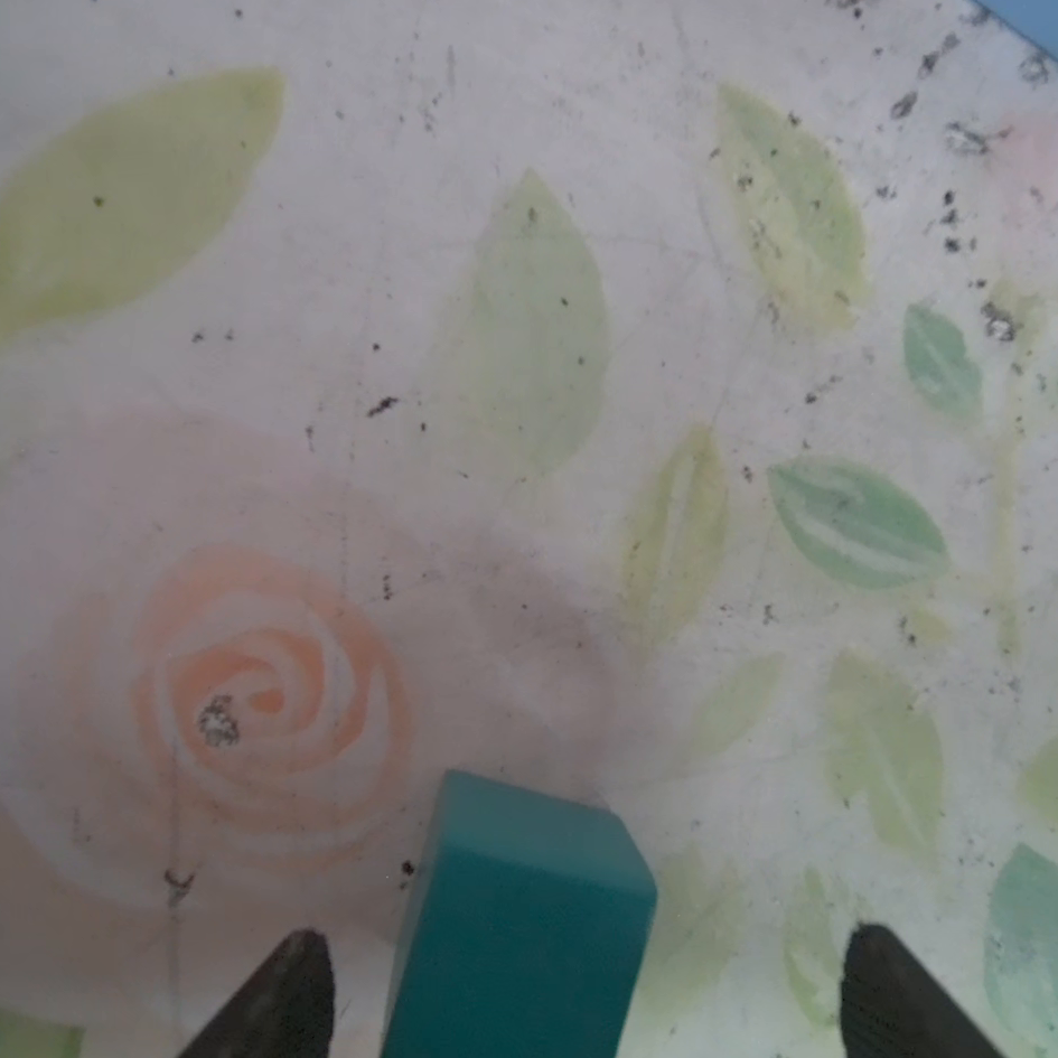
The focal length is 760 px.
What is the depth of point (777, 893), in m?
0.14
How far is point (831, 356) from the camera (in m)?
0.14
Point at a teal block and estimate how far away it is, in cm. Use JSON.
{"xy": [516, 948], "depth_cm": 10.0}
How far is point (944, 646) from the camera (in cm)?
14.1
